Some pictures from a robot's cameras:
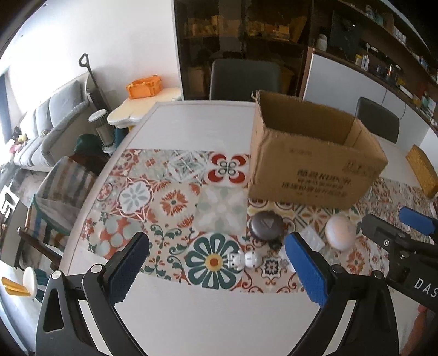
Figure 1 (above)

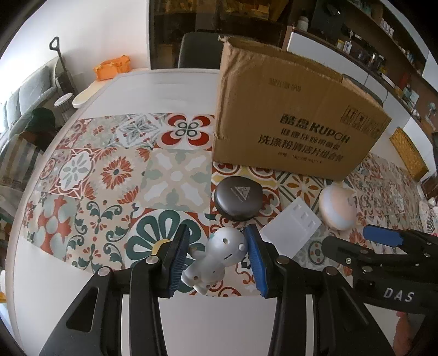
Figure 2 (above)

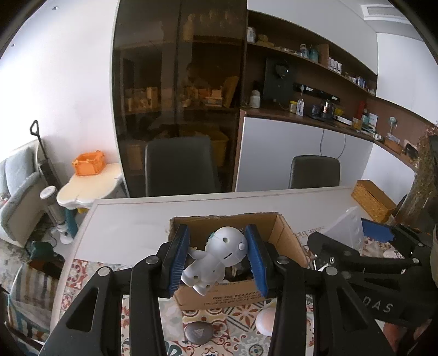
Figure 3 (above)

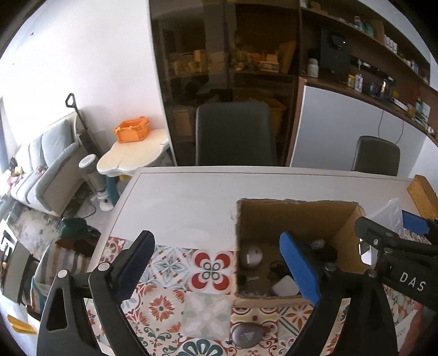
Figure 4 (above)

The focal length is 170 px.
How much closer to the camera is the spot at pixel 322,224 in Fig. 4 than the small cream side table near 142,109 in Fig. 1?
83.0cm.
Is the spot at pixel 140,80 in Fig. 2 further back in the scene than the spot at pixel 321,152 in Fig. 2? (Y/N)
Y.
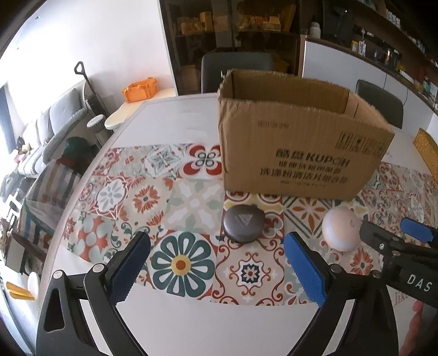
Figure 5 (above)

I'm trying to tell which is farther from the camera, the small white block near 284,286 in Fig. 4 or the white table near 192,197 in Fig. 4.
The white table.
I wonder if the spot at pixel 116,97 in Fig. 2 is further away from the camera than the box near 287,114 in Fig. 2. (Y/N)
Y.
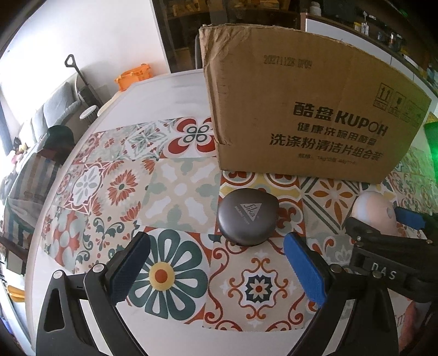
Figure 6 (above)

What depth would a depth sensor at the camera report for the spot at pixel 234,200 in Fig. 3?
Approx. 63.1cm.
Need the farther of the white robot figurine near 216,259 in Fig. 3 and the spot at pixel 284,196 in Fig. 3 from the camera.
The spot at pixel 284,196 in Fig. 3.
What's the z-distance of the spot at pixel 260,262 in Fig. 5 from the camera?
Approx. 19.9cm.
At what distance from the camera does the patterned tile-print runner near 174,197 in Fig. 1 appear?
Approx. 32.0cm.
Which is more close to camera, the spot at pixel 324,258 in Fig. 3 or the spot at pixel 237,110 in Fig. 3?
The spot at pixel 324,258 in Fig. 3.
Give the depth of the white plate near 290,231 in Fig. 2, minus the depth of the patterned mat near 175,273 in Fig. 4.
-14.7cm.
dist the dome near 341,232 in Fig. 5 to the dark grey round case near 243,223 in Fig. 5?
Approx. 13.8cm.
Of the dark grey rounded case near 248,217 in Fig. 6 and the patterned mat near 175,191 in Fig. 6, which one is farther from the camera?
The patterned mat.
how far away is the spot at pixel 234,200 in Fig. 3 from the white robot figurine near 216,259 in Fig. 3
Approx. 53.5cm.
